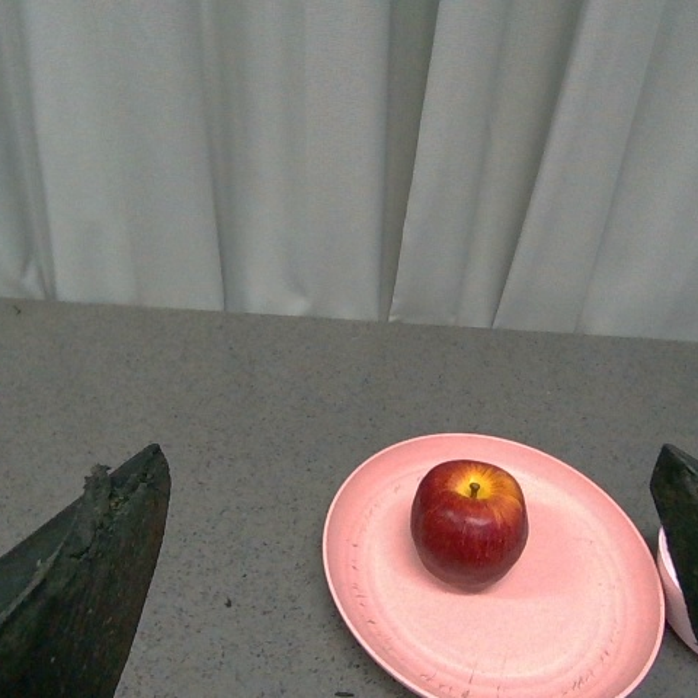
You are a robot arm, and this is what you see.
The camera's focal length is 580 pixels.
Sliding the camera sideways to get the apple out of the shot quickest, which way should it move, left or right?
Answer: left
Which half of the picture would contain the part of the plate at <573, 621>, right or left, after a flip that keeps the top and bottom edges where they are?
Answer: left
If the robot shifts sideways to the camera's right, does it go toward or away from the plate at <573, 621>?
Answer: toward
